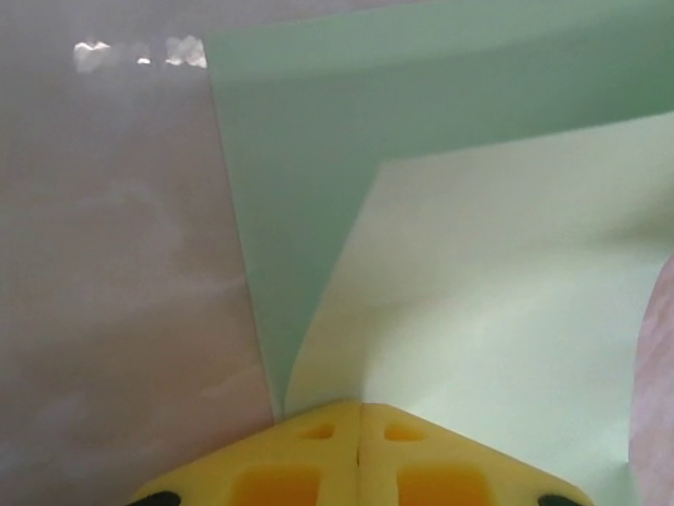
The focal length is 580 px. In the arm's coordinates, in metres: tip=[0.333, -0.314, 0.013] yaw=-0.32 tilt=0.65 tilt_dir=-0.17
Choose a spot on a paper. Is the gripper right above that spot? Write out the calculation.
Paper: at (470, 178)
Going straight down, the gripper lands at: (356, 430)
Offset right in the picture: about 0.021 m
Offset up in the picture: about 0.039 m
Picture right, in the arm's axes = (cos(yaw), sin(yaw)) = (cos(-0.32), sin(-0.32)) = (0.949, -0.315)
Picture up, in the arm's axes = (-sin(yaw), cos(yaw)) = (0.315, 0.949)
Move = offset right * picture right + offset up * picture up = 0.021 * (0.949, -0.315) + 0.039 * (0.315, 0.949) = (0.032, 0.030) m
New position = tip + move = (0.333, -0.314) + (0.032, 0.030) = (0.365, -0.284) m
Length of the move = sqrt(0.032^2 + 0.030^2) = 0.044 m
Lined up (within 0.02 m)? 0.044 >= 0.02, so no
